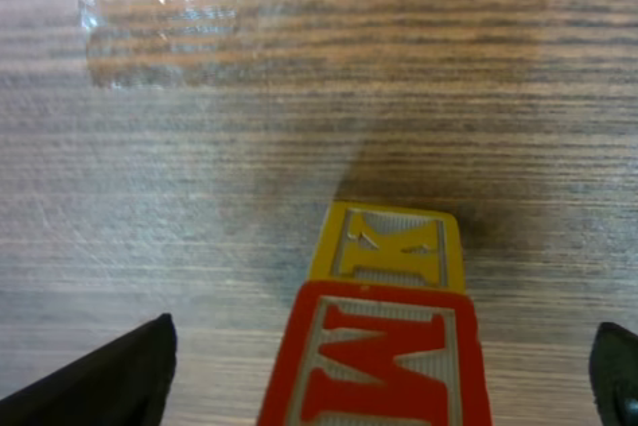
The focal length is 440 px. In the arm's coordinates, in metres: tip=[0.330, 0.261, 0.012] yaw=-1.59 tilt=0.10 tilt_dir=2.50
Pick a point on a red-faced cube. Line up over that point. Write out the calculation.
Red-faced cube: pixel (380, 366)
Where the gripper would land: (388, 273)
Offset right in the image ≈ 0.002 m
Offset up in the image ≈ 0.023 m (measured parallel to the ground, though from here the point appears below the landing spot)
Image right, in the arm's axes = (cos(yaw), sin(yaw)) = (cos(-1.59), sin(-1.59)) = (-0.019, -1.000)
Image up, in the arm's axes = (-sin(yaw), cos(yaw)) = (1.000, -0.019)
Move = offset right × image right + offset up × image up = 0.002 × (-0.019, -1.000) + 0.023 × (1.000, -0.019) = (0.023, -0.002) m
Goal = tip + move = (0.330, 0.261) + (0.023, -0.002) = (0.353, 0.259) m
Length of the move = √(0.023² + (-0.002)²) = 0.023 m
Already lined up (within 0.02 m)? 0.023 ≥ 0.02, so no
